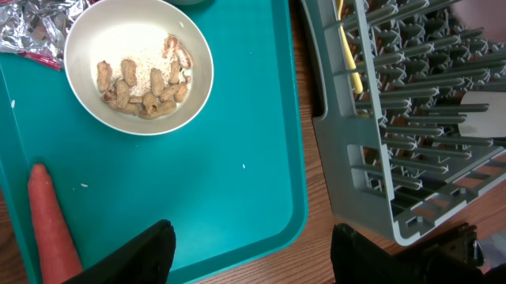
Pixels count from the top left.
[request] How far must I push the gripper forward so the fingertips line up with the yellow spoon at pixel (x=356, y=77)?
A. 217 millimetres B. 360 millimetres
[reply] A
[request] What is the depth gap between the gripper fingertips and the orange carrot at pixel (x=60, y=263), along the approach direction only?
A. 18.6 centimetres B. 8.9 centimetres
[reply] B
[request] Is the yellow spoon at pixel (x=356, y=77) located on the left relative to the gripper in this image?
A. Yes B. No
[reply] B
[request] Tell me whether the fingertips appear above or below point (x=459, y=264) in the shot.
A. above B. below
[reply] A
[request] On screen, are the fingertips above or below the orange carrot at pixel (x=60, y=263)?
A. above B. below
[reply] A
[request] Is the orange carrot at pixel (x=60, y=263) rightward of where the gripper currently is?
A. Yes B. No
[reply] B
